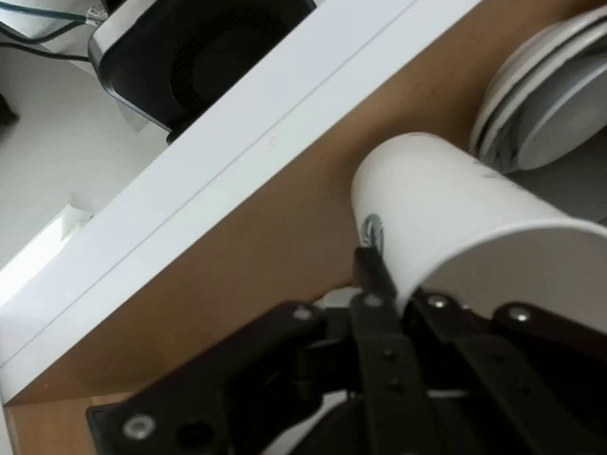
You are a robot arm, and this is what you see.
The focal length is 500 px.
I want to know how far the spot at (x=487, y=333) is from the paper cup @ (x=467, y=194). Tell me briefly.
2.0 inches
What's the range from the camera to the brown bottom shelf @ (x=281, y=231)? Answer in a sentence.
That's 10.5 inches.
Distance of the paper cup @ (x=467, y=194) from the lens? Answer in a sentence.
I'd estimate 5.8 inches.
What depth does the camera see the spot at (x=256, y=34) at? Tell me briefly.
Approximately 17.3 inches.
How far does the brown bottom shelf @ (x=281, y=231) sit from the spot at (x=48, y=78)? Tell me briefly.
About 32.5 inches.
